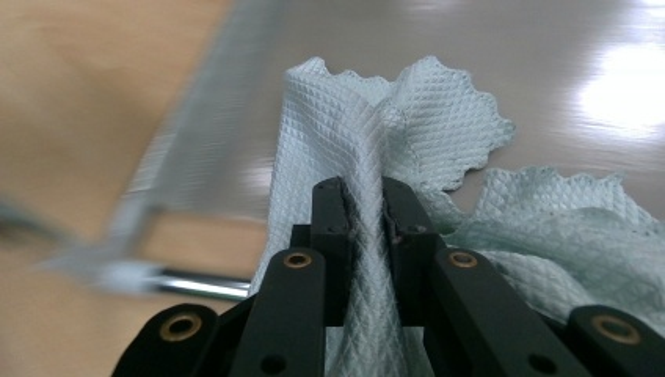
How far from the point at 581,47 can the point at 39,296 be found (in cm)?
23.9

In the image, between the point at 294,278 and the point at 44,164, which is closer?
the point at 294,278

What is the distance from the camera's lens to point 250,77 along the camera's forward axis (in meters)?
0.170

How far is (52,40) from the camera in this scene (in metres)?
0.213

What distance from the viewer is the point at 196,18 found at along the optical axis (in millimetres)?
207

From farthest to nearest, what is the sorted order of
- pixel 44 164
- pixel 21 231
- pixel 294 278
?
pixel 44 164
pixel 21 231
pixel 294 278

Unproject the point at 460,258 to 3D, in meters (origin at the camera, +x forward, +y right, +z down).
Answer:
(0.072, 0.027, 0.015)

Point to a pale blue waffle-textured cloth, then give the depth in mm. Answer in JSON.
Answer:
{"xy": [439, 124], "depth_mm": 117}

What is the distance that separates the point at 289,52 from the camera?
0.177 meters

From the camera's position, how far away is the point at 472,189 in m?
0.103

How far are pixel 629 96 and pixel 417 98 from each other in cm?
8.8

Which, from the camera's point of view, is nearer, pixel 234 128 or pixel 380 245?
pixel 380 245

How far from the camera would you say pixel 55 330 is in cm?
11.0

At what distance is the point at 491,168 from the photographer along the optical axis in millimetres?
102

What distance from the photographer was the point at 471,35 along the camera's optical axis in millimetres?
167

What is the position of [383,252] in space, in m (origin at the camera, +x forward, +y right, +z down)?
(0.082, 0.012, 0.015)

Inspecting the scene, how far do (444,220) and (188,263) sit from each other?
86mm

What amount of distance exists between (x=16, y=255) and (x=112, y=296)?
4.8cm
